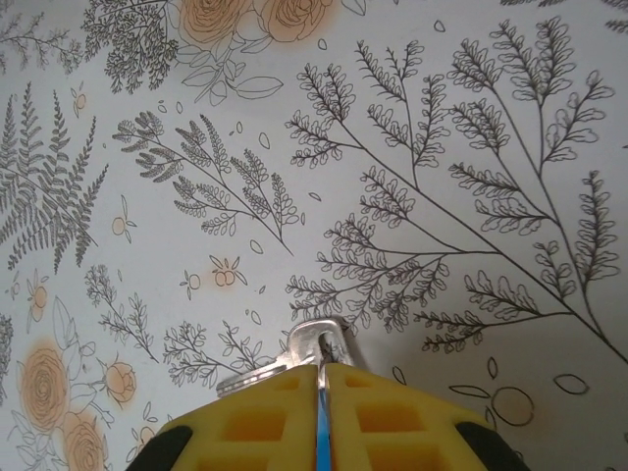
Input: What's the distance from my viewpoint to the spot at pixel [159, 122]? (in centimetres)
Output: 16.1 cm
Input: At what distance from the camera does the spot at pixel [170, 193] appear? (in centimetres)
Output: 15.3 cm
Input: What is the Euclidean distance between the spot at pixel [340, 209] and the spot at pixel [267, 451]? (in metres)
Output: 0.074 m
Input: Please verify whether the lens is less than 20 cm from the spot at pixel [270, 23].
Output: yes
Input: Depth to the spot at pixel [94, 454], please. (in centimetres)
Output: 16.0 cm
